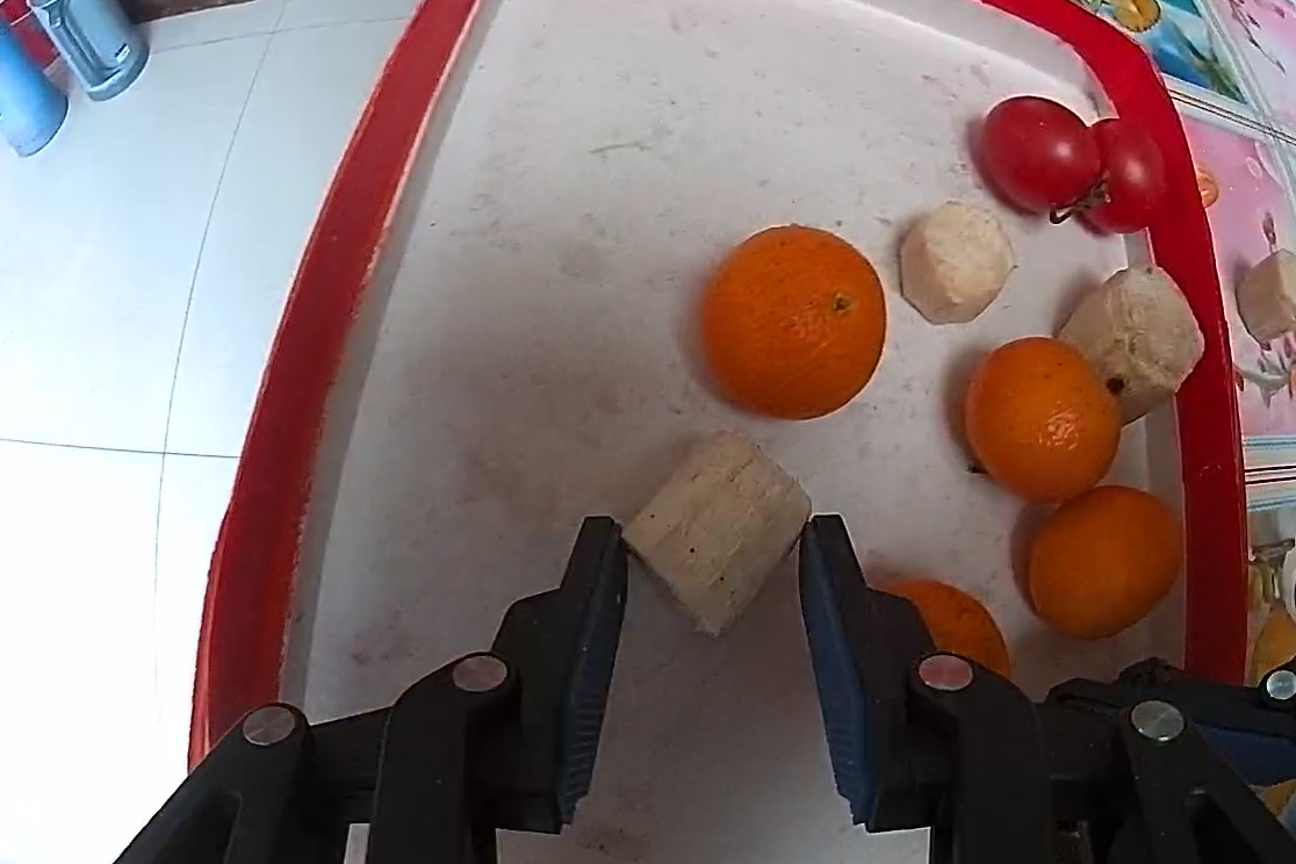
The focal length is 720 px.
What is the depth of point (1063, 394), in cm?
12.9
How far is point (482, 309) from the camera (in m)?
0.139
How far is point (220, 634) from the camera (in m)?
0.083
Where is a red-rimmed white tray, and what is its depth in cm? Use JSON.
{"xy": [375, 149], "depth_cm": 12.0}
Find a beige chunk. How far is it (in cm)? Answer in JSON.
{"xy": [718, 526], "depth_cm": 11.0}
